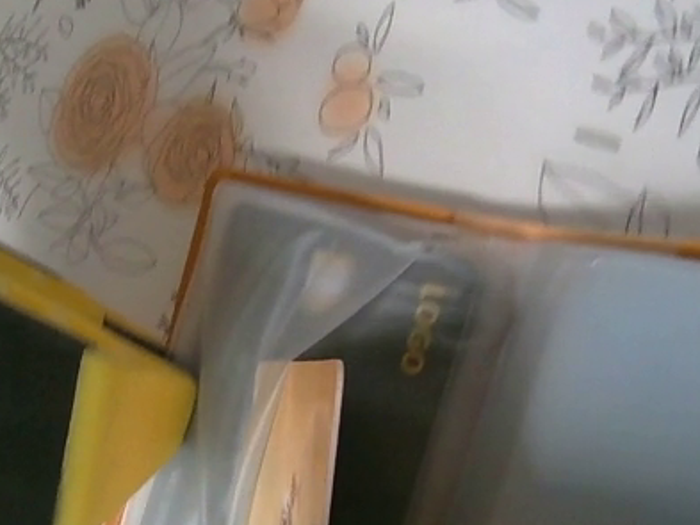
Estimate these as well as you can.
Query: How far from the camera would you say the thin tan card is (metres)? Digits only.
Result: 0.108
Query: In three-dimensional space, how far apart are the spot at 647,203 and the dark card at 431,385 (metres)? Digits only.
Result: 0.046
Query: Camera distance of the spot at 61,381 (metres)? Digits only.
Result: 0.098
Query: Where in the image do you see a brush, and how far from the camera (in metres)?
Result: no brush in this image
